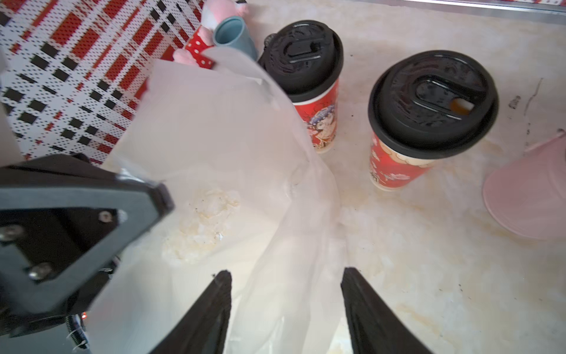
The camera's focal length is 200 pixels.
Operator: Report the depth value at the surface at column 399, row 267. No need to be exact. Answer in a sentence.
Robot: From where the picture was taken, the surface at column 399, row 267 is about 275 millimetres away.
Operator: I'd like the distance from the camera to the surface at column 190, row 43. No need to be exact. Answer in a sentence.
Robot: In camera coordinates, the surface at column 190, row 43 has a depth of 450 millimetres.
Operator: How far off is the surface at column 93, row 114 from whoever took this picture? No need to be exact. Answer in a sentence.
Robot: The distance from the camera to the surface at column 93, row 114 is 516 millimetres.
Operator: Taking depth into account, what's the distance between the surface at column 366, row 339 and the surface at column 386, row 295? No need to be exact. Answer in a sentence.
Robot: In the real scene, the surface at column 366, row 339 and the surface at column 386, row 295 are separated by 235 millimetres, point to point.
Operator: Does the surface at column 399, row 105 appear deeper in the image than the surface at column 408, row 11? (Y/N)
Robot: N
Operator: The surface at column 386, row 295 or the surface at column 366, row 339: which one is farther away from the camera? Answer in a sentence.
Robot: When the surface at column 386, row 295 and the surface at column 366, row 339 are compared by camera distance, the farther is the surface at column 386, row 295.
